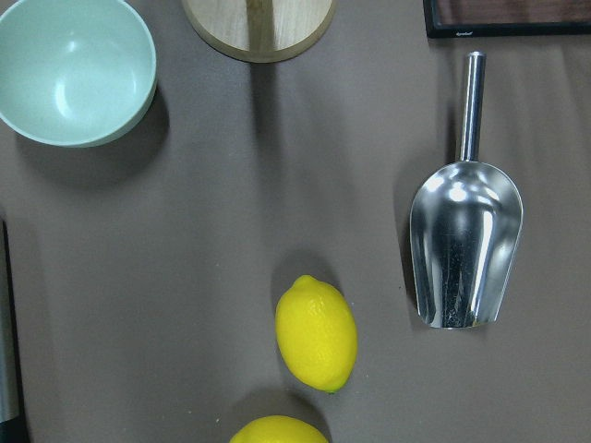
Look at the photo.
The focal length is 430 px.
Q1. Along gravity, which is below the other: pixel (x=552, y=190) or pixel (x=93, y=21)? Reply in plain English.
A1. Of pixel (x=552, y=190) and pixel (x=93, y=21), pixel (x=552, y=190) is lower.

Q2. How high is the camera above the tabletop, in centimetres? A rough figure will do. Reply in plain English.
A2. The lens's height over the tabletop is 39 cm.

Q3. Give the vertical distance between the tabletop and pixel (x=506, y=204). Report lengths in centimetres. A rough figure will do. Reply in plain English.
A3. Relative to the tabletop, the height of pixel (x=506, y=204) is 4 cm.

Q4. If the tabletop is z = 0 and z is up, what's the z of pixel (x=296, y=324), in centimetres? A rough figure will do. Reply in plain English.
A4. Relative to the tabletop, the height of pixel (x=296, y=324) is 6 cm.

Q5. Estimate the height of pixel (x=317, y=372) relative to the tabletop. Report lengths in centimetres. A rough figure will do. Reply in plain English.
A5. Relative to the tabletop, the height of pixel (x=317, y=372) is 6 cm.

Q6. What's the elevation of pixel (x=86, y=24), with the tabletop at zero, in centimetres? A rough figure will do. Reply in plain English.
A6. Measured up from the tabletop, pixel (x=86, y=24) is at 3 cm.

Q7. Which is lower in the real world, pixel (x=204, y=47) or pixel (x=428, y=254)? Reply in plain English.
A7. The one that's lower is pixel (x=204, y=47).

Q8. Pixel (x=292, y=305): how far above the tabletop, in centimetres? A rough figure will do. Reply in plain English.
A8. Measured up from the tabletop, pixel (x=292, y=305) is at 5 cm.

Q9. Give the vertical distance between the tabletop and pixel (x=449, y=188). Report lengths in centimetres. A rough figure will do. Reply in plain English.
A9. Measured up from the tabletop, pixel (x=449, y=188) is at 4 cm.

